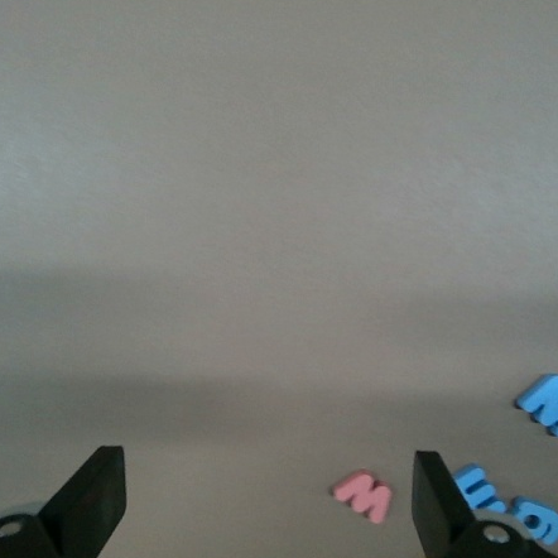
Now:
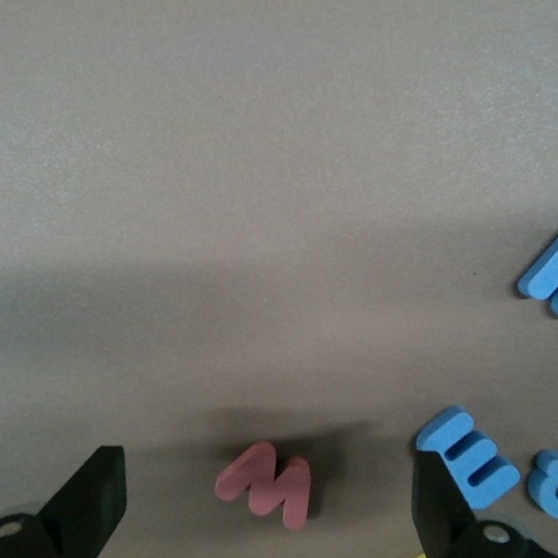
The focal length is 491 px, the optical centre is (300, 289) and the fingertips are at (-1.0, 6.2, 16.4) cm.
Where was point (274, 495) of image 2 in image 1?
[368, 502]
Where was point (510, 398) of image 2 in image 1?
[505, 463]
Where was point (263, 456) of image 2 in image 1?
[366, 478]
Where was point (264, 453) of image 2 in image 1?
[367, 477]
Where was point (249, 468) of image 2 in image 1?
[355, 484]
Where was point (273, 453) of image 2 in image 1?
[371, 477]
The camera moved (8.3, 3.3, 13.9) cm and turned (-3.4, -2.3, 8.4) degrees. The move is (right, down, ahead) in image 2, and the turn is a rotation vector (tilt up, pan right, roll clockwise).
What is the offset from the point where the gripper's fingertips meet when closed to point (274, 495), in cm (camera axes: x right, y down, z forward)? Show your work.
In image 1: (368, 502)
Lens distortion: small
With the camera's turn undone = (368, 502) rotated by (3.4, 2.3, -8.4) degrees = (414, 456)
Parallax in x = 414 − 274 = 140 px
Pixels from centre = 414 − 300 = 114 px
Depth = (focal length × move right − pixels from centre × move ahead) ÷ parallax = (491 × 8.3 − 114 × 13.9) ÷ 140 = (4075.3 − 1584.6) ÷ 140 = 2490.7 ÷ 140 = 17.8 cm
Right of the camera = (x − centre x) × depth ÷ focal length = (274 − 300) × 17.8 ÷ 491 = -0.9 cm
Down from the camera = (y − centre y) × depth ÷ focal length = (495 − 289) × 17.8 ÷ 491 = 7.5 cm
From the fingertips = (right, down, depth) − fingertips = (-0.9, 7.5, 17.8) − (-1.0, 6.2, 16.4) = (0.1, 1.3, 1.4) cm
Is that point where the fingertips would close? maybe
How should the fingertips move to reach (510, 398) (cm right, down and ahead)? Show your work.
In image 1: (505, 463)
Lens distortion: small
With the camera's turn undone = (505, 463) rotated by (3.4, 2.3, -8.4) degrees = (546, 401)
Parallax in x = 546 − 510 = 36 px
Pixels from centre = 546 − 300 = 246 px
Depth = (focal length × move right − pixels from centre × move ahead) ÷ parallax = (491 × 8.3 − 246 × 13.9) ÷ 36 = (4075.3 − 3419.4) ÷ 36 = 655.9 ÷ 36 = 18.2 cm
Right of the camera = (x − centre x) × depth ÷ focal length = (510 − 300) × 18.2 ÷ 491 = 7.8 cm
Down from the camera = (y − centre y) × depth ÷ focal length = (398 − 289) × 18.2 ÷ 491 = 4.0 cm
From the fingertips = (right, down, depth) − fingertips = (7.8, 4.0, 18.2) − (-1.0, 6.2, 16.4) = (8.8, -2.2, 1.8) cm
Is that point where the fingertips would close? no
